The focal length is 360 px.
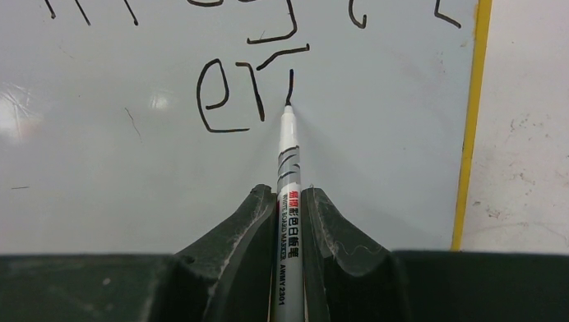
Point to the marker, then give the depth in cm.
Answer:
(289, 167), 14.7 cm

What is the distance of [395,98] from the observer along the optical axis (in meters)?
0.186

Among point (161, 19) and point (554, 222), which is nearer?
point (161, 19)

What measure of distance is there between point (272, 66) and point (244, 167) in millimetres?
63

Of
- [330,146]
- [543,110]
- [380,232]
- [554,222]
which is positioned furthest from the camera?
[543,110]

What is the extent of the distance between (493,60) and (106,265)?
408mm

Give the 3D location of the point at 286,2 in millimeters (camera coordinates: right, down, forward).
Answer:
(1, -74, 165)

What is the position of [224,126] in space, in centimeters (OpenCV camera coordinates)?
(-3.3, -2.0, 19.9)

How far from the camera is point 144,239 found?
9.67 inches

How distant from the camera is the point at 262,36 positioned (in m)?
0.173

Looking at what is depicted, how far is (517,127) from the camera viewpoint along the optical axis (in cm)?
31.5

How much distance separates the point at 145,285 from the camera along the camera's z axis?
0.031 m

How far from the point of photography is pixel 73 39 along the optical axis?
0.592 ft

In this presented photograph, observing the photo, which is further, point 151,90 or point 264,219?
point 151,90

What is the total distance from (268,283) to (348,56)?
0.118 metres

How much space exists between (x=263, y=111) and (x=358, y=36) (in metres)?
0.062

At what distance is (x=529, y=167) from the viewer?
11.68 inches

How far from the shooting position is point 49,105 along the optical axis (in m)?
0.200
